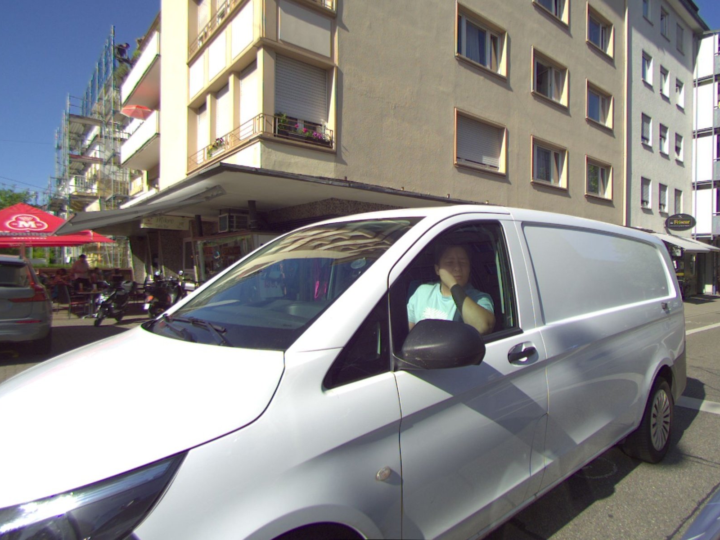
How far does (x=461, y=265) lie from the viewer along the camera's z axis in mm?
2423

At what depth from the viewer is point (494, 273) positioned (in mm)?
2477

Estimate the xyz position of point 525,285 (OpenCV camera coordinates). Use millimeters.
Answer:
(888, 78, 2360)

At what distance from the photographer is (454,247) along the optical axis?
2469 millimetres

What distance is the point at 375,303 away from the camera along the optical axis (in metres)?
3.08

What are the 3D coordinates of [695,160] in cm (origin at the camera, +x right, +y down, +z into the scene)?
(1839, -576, 2374)

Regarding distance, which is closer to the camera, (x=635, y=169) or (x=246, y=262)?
(x=246, y=262)

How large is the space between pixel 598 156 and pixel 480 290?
16.9m

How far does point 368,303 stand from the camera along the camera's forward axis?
3255 mm

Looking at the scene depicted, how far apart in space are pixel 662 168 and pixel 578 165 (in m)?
8.28

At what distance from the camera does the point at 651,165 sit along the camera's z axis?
781 inches

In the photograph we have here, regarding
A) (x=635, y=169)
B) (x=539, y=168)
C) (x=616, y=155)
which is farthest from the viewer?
(x=635, y=169)

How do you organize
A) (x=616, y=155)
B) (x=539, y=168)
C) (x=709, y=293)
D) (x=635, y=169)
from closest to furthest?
1. (x=539, y=168)
2. (x=616, y=155)
3. (x=635, y=169)
4. (x=709, y=293)

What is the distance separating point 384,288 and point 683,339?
9536 millimetres

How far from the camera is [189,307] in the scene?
2.53 meters

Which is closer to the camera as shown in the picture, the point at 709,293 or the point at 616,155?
the point at 616,155

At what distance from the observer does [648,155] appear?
64.3ft

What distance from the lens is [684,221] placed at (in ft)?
67.4

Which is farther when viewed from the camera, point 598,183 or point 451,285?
point 598,183

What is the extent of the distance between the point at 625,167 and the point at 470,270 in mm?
19312

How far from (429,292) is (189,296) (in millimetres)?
1479

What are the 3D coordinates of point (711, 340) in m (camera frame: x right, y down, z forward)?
(7.68, 1.49, 9.48)

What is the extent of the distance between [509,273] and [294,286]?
1.15 m
